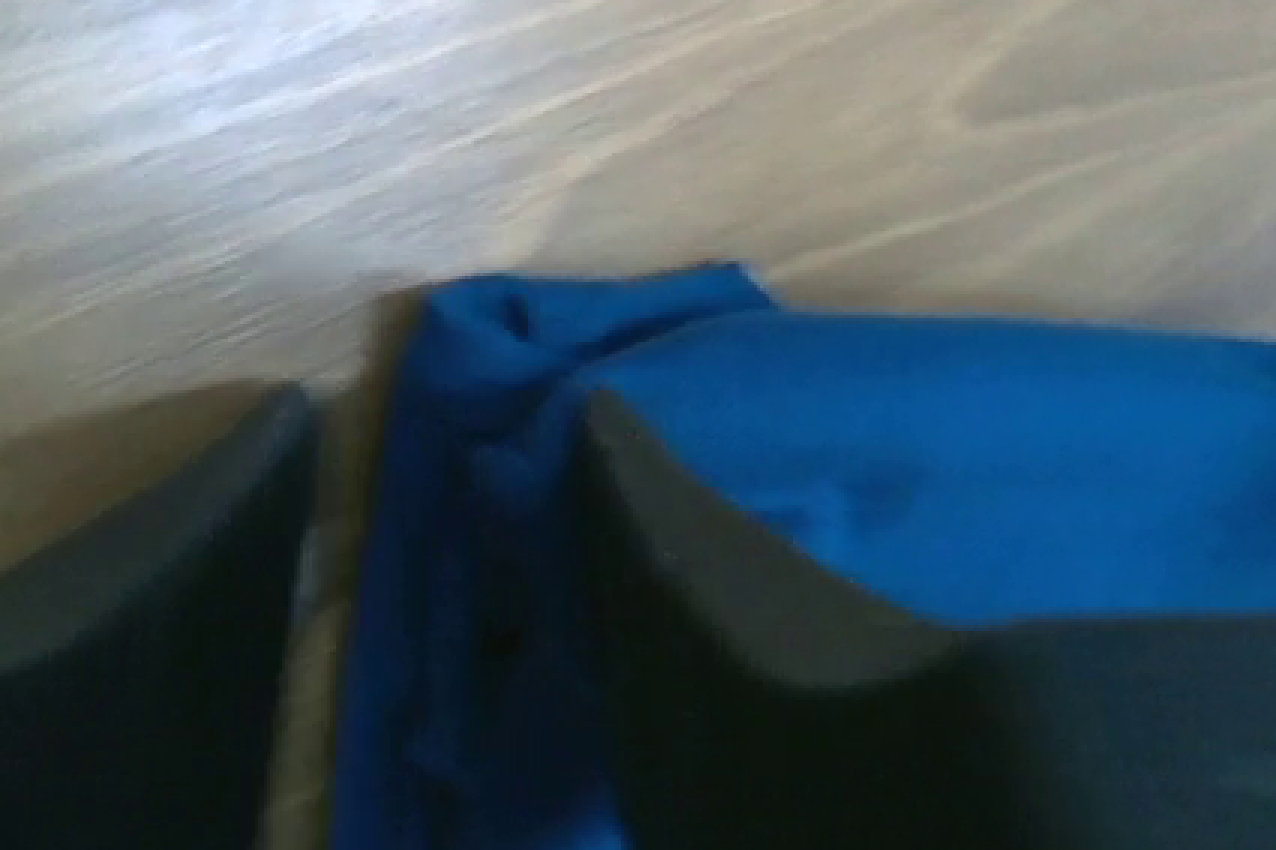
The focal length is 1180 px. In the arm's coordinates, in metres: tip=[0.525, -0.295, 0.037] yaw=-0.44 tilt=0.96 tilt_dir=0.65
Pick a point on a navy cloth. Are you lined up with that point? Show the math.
Navy cloth: at (983, 470)
Spot straight below the gripper: (410, 400)
Gap right in the picture ≈ 0.101 m
Gap up in the picture ≈ -0.020 m
Picture right, in the arm's axes = (cos(yaw), sin(yaw)) = (cos(-0.44), sin(-0.44)) = (0.905, -0.426)
Picture up, in the arm's axes = (-sin(yaw), cos(yaw)) = (0.426, 0.905)
Move = gap right * picture right + gap up * picture up = 0.101 * (0.905, -0.426) + (-0.020) * (0.426, 0.905) = (0.083, -0.061) m
New position = tip + move = (0.525, -0.295) + (0.083, -0.061) = (0.608, -0.356) m
Distance to move = sqrt(0.083^2 + (-0.061)^2) = 0.103 m
Lined up (within 0.02 m)? 0.103 >= 0.02, so no
